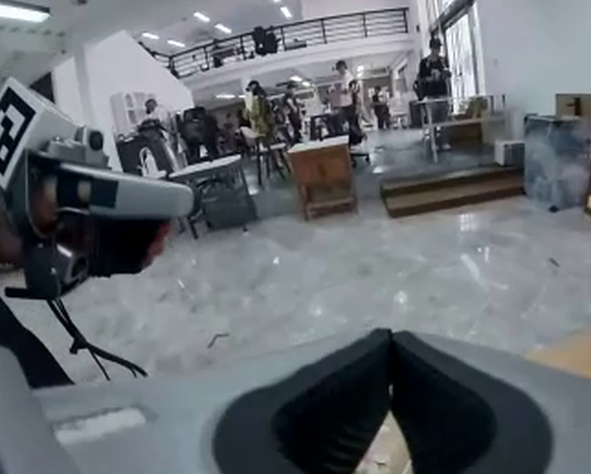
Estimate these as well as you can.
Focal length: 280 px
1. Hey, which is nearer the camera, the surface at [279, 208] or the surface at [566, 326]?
the surface at [566, 326]
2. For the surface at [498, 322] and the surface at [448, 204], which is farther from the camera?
the surface at [448, 204]
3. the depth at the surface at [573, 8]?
about 113 cm
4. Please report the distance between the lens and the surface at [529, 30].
about 185 cm
